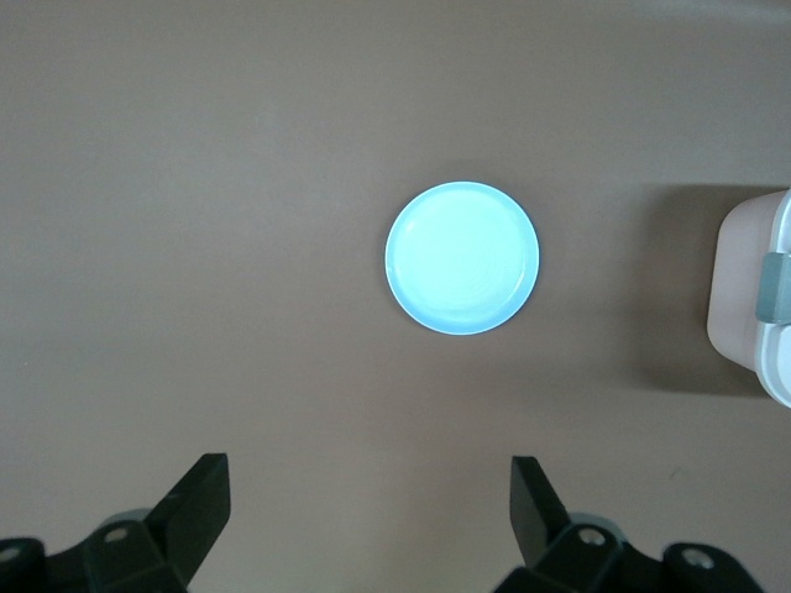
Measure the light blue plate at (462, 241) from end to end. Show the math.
True span ≈ 18.6 cm
Edge pixels: (462, 182), (462, 334)
Span in pixels = 334 - 182 = 152 px
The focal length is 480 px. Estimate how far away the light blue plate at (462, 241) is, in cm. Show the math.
Distance from the camera = focal length × true span / span in pixels = 480 × 18.6 / 152 = 58.7 cm
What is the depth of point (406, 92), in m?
0.581
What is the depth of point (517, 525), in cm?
14.0
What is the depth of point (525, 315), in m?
0.608
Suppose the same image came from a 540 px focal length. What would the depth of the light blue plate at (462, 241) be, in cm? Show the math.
Distance from the camera = focal length × true span / span in pixels = 540 × 18.6 / 152 = 66.1 cm
